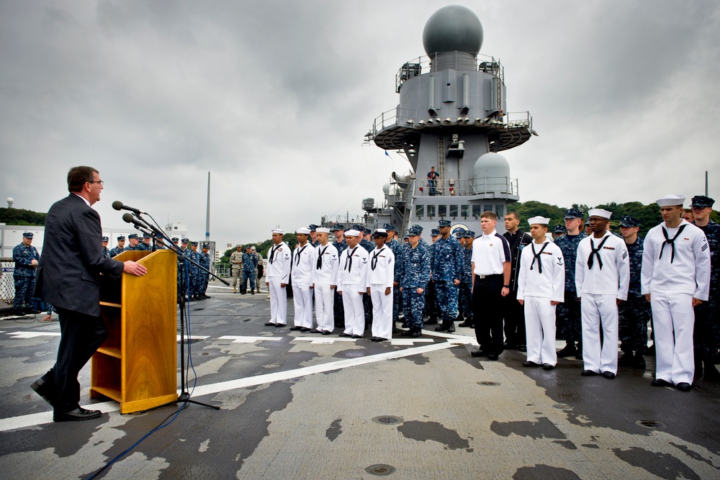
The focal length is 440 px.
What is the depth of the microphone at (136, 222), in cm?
346.5
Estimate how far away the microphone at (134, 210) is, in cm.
347.9
